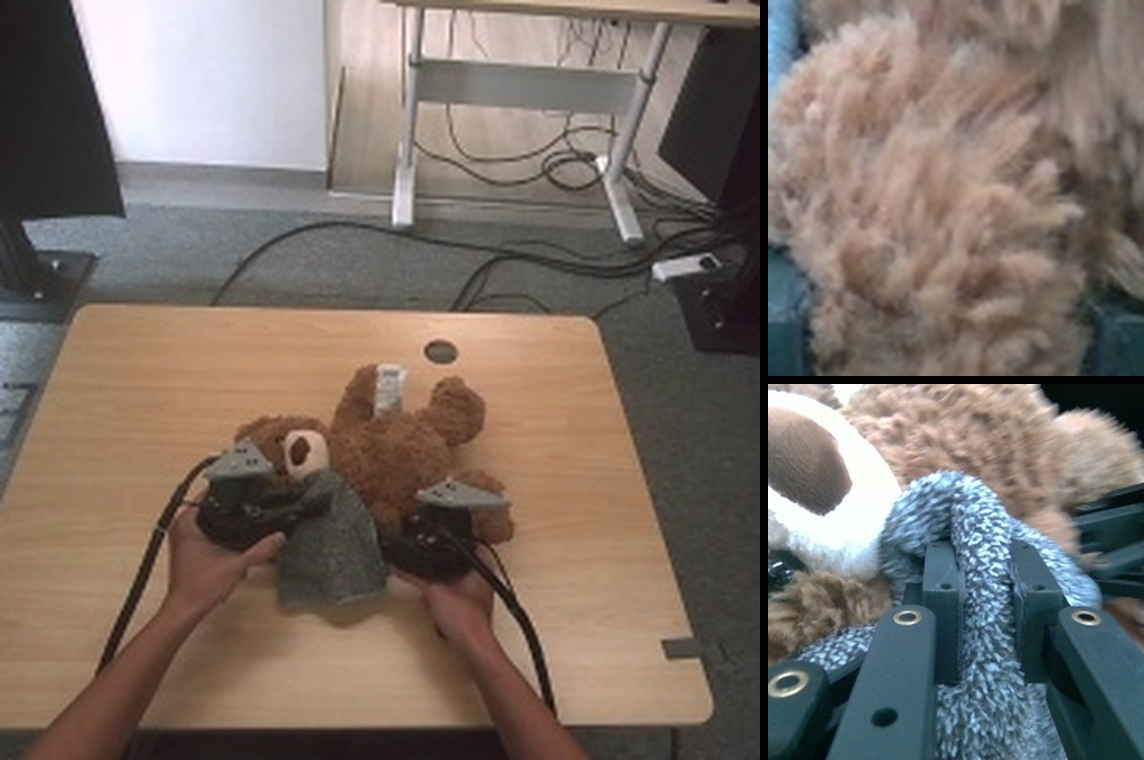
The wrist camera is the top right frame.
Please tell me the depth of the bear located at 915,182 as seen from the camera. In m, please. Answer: About 0.079 m from the camera.
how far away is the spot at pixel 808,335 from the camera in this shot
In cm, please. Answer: I'd say 7.8 cm.
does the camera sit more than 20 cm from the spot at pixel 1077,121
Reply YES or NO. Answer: NO.
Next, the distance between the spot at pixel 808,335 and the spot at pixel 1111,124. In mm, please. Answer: About 34 mm.
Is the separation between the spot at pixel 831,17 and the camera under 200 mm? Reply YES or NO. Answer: YES.
